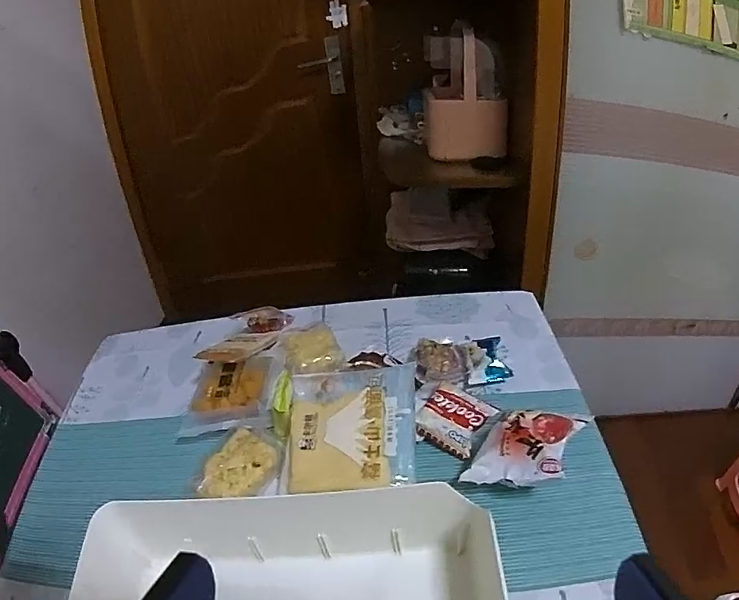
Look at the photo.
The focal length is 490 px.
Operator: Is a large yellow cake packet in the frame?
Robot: Yes.
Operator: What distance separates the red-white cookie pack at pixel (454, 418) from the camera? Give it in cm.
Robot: 45.1 cm.
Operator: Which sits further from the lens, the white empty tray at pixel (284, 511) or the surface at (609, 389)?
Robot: The surface at (609, 389).
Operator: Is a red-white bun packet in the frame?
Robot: Yes.
